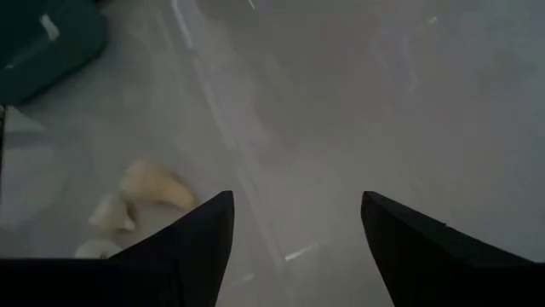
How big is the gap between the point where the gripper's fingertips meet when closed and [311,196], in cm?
11.6

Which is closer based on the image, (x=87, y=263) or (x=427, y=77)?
(x=87, y=263)

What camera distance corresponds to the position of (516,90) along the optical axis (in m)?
0.204

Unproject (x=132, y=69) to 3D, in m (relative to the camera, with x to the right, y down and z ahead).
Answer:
(-0.183, -0.110, 0.355)

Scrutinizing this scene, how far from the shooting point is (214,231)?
8.0cm

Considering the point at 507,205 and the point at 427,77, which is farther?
the point at 427,77

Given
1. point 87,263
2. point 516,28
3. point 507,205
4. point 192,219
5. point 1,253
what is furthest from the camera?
point 1,253

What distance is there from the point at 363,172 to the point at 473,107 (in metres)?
0.096

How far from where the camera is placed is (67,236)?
285 millimetres

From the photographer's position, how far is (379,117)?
0.229 m

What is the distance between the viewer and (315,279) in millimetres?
199

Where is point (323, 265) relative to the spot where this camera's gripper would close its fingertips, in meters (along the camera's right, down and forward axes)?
(0.025, 0.062, 0.092)

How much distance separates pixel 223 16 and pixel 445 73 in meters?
0.254

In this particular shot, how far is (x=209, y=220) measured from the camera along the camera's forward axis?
0.079 metres

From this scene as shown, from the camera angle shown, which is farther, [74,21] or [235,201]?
[74,21]

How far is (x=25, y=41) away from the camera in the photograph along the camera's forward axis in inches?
16.95

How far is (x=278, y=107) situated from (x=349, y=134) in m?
0.073

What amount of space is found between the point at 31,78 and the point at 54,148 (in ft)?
0.347

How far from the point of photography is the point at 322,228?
0.692 feet

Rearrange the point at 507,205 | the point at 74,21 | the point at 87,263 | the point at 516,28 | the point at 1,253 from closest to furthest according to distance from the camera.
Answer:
the point at 87,263 → the point at 507,205 → the point at 516,28 → the point at 1,253 → the point at 74,21

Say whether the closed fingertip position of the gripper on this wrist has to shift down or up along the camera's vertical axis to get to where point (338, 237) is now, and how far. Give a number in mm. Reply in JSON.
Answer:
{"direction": "down", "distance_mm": 42}

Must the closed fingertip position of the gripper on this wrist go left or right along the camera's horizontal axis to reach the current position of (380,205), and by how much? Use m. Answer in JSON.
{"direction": "right", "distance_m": 0.024}

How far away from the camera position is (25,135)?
37.3 centimetres

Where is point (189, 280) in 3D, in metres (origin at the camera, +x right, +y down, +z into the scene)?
(-0.020, 0.030, 0.065)

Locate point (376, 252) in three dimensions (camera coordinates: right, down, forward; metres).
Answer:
(0.035, 0.033, 0.095)

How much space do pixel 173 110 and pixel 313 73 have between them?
0.515ft

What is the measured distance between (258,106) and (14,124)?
0.372 meters
